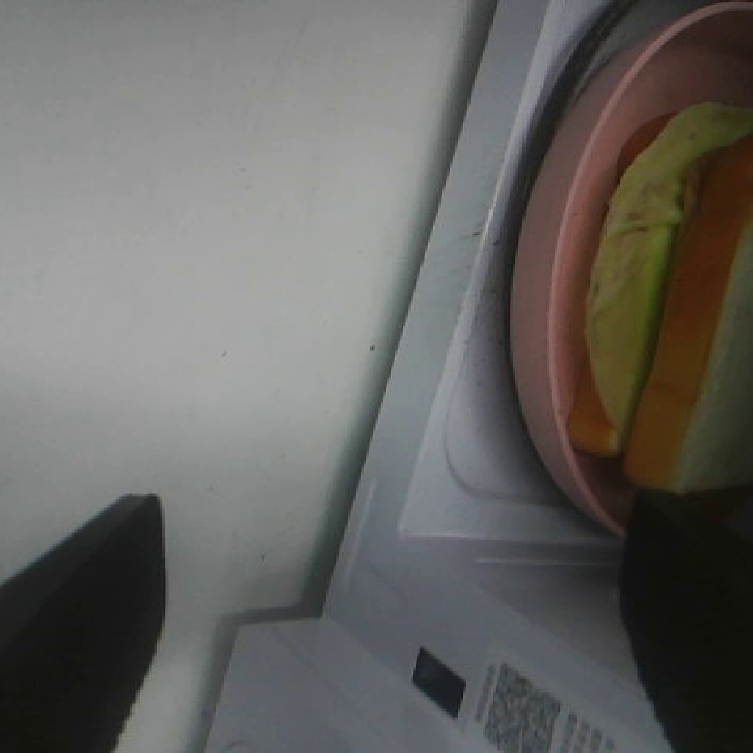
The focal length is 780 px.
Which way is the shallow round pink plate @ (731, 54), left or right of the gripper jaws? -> right
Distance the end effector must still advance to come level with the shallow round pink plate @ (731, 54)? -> 226mm
